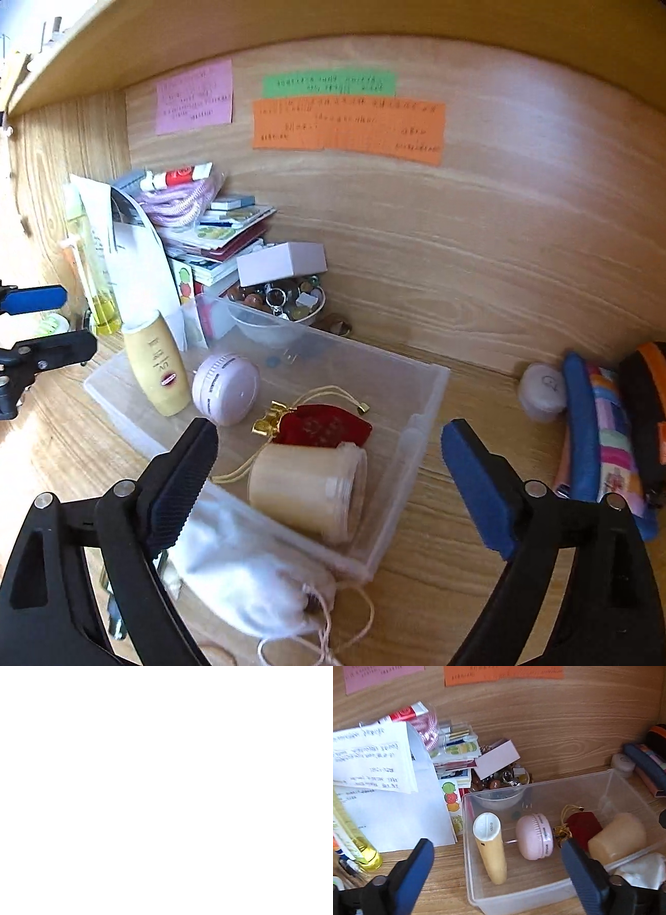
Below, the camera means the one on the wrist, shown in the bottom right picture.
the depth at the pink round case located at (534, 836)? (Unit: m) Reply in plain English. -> The range from the camera to the pink round case located at (534, 836) is 0.228 m.
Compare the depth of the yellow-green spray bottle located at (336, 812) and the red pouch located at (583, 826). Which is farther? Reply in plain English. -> Between the yellow-green spray bottle located at (336, 812) and the red pouch located at (583, 826), the more distant from the lens is the red pouch.
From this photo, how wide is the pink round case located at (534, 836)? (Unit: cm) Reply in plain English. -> Measured across, the pink round case located at (534, 836) comes to 4.5 cm.
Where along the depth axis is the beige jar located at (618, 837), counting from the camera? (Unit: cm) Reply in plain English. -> The beige jar located at (618, 837) lies at roughly 21.0 cm from the camera.
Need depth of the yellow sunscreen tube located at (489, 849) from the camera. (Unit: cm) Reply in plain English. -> The camera sees the yellow sunscreen tube located at (489, 849) at a depth of 18.3 cm.
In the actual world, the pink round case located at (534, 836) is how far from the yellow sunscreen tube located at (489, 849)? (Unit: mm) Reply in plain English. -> The 3D distance between the pink round case located at (534, 836) and the yellow sunscreen tube located at (489, 849) comes to 68 mm.
